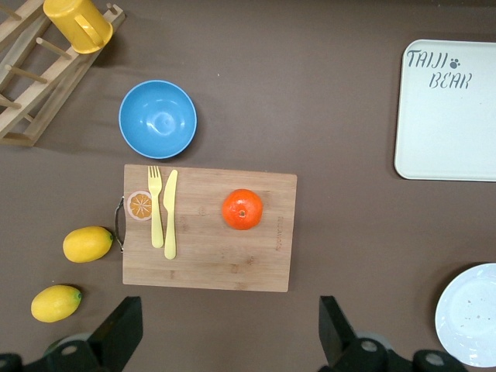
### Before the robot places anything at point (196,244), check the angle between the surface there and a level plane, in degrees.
1°

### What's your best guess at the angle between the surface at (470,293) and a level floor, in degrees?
3°

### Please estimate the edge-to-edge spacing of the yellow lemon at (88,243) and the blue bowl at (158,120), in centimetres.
15.7 centimeters

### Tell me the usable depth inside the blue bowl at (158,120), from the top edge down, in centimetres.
3.6 centimeters

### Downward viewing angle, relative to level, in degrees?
85°

